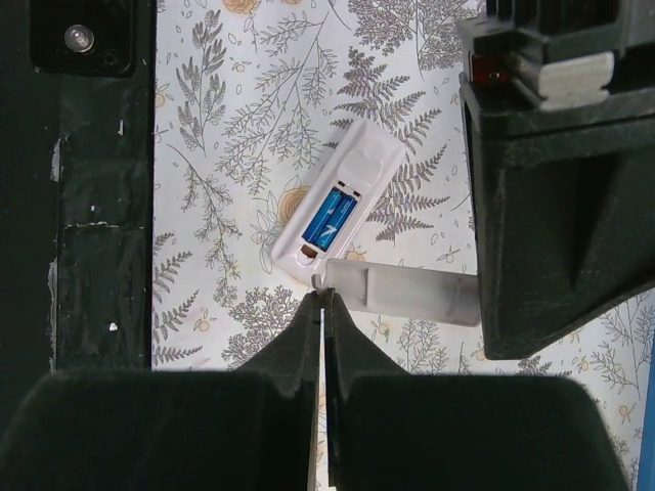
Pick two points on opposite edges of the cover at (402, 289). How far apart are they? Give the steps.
Real span ≈ 1.9 cm
Edge pixels: (399, 316), (406, 267)
Span in pixels = √((406 − 399)² + (316 − 267)²) = 49 px
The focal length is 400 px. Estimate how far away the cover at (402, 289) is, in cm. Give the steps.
Depth = focal length × real span ÷ span in pixels = 400 × 1.9 ÷ 49 = 15.5 cm
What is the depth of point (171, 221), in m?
0.302
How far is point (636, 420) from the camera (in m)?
0.352
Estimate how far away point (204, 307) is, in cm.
30.5
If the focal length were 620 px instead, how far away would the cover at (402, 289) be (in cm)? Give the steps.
Depth = focal length × real span ÷ span in pixels = 620 × 1.9 ÷ 49 = 24.0 cm
